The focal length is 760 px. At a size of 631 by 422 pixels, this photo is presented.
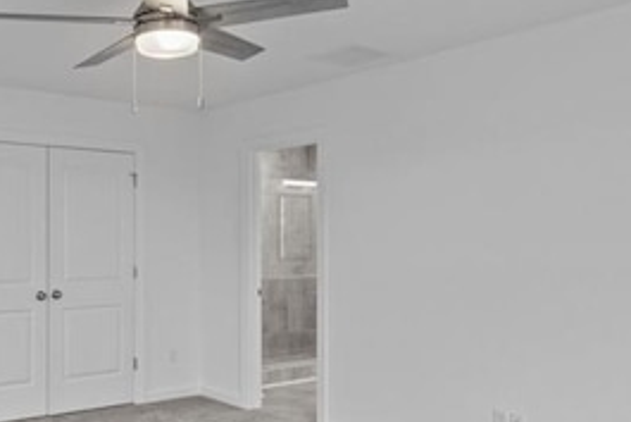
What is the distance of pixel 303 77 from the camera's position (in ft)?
16.6

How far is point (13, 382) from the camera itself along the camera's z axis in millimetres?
5039

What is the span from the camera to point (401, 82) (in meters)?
4.79

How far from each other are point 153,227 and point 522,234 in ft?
9.45

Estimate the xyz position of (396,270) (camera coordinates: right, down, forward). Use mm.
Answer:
(457, 364, 4777)

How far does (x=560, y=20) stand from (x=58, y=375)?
3926 mm

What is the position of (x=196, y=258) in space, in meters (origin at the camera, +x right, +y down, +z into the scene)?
(-1.00, 0.40, 6.20)

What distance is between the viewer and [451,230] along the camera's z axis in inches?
178

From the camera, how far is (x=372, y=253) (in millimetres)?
4911

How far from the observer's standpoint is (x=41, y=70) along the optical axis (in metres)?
4.53

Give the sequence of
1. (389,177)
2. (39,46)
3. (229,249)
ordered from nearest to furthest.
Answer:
(39,46) < (389,177) < (229,249)

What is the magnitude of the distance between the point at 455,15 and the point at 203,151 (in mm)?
2872

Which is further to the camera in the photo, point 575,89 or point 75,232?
point 75,232

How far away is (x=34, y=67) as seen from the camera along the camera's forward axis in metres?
4.46

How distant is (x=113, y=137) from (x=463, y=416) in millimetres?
3133

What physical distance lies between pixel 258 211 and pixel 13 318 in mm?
1993

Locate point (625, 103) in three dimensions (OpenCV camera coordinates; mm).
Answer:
(1368, -486, 3843)

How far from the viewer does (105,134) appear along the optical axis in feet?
18.3

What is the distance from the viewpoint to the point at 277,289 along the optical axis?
7195 millimetres

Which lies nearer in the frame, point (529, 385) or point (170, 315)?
point (529, 385)

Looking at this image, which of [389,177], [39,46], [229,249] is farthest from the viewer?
[229,249]

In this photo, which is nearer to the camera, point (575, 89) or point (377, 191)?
point (575, 89)

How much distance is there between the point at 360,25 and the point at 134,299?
296 cm
